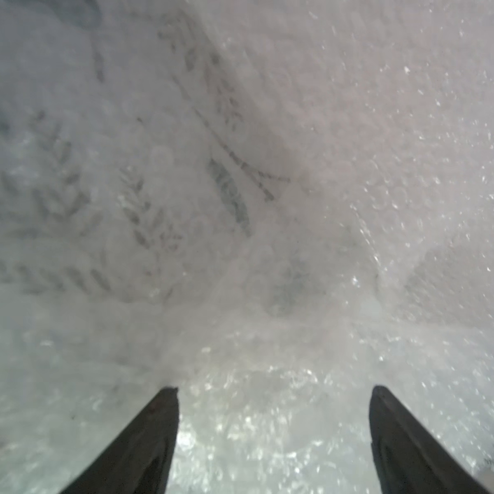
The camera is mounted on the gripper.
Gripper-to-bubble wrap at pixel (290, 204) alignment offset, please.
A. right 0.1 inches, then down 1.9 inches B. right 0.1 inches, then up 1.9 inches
B. right 0.1 inches, then up 1.9 inches
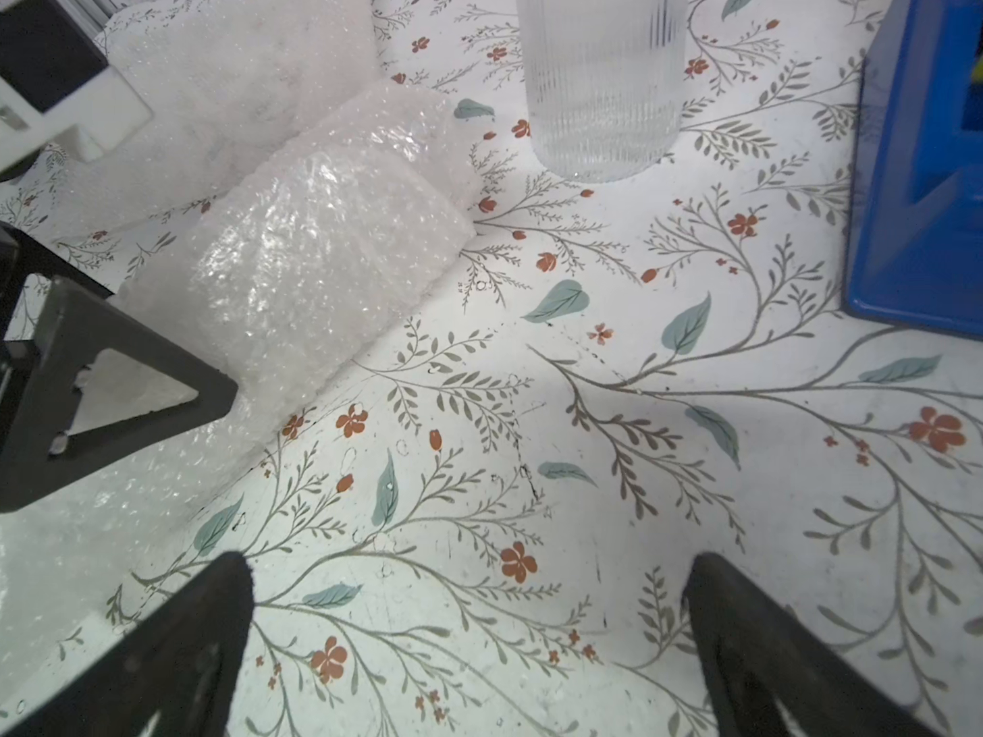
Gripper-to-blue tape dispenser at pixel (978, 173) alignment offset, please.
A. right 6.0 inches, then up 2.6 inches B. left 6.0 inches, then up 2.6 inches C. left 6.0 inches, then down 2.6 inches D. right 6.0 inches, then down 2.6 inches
A. right 6.0 inches, then up 2.6 inches
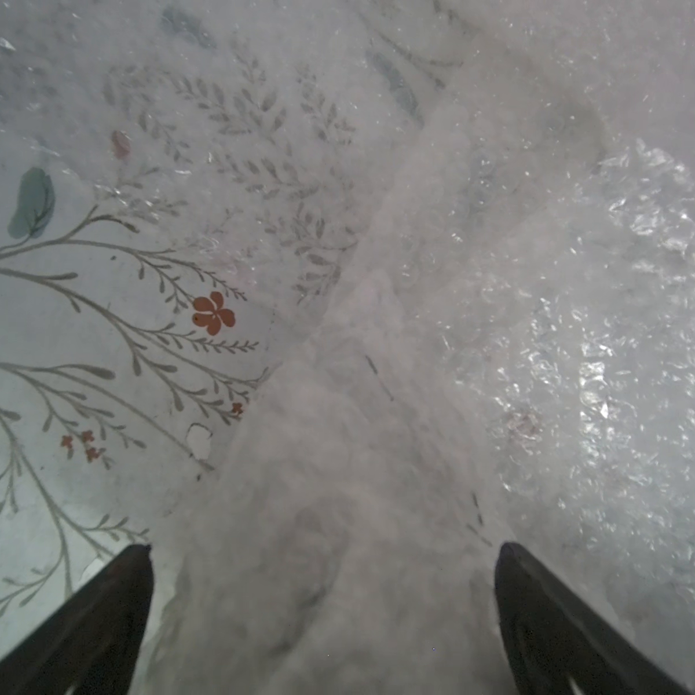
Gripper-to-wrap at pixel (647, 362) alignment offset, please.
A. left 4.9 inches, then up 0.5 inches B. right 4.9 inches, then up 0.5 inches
B. right 4.9 inches, then up 0.5 inches
